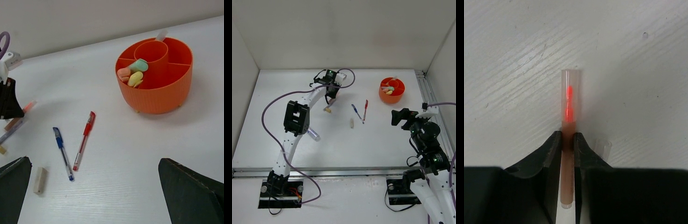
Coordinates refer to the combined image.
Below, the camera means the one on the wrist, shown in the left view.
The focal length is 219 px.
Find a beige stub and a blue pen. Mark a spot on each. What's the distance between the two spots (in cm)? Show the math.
Beige stub: pixel (40, 180), depth ≈ 44.4 cm
Blue pen: pixel (63, 153), depth ≈ 48.0 cm
Offset in the image plane ≈ 6.8 cm
Depth offset = 48.0 - 44.4 = 3.6 cm
Distance = √(offset in the image plane² + depth offset²) = √(6.8² + 3.6²) = 7.7 cm
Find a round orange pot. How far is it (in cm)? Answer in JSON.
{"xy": [155, 91], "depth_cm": 38.8}
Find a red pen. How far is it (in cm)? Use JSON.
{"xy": [84, 140], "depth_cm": 48.2}
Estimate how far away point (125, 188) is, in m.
0.40
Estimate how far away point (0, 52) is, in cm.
46.1
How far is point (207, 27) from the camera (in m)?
0.56
